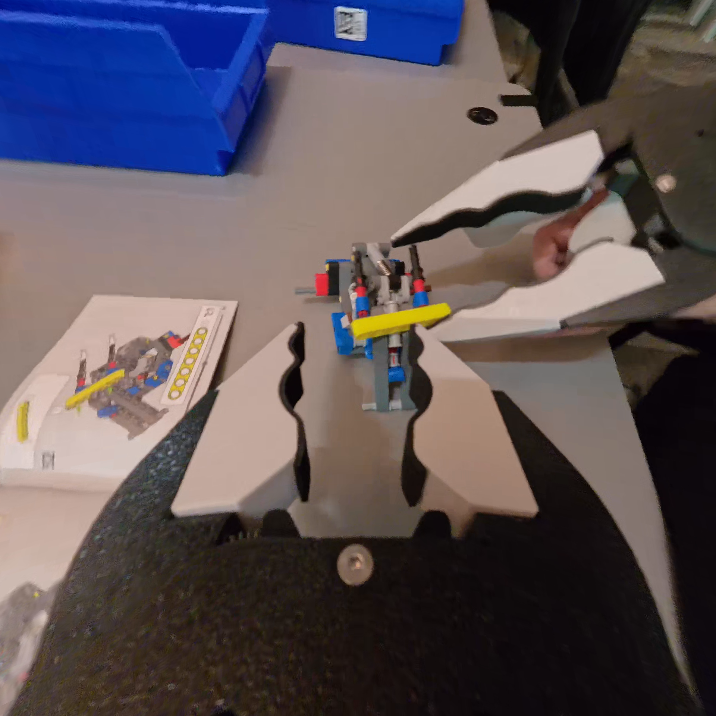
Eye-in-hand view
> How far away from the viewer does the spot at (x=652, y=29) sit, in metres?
Approx. 2.307 metres
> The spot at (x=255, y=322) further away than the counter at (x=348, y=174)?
No
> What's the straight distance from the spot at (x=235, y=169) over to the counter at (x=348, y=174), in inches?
Approx. 4.3 inches
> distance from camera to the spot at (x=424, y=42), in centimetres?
Approx. 42.3 centimetres
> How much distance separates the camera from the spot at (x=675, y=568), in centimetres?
Approx. 16.3 centimetres
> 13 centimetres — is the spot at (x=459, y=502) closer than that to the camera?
Yes
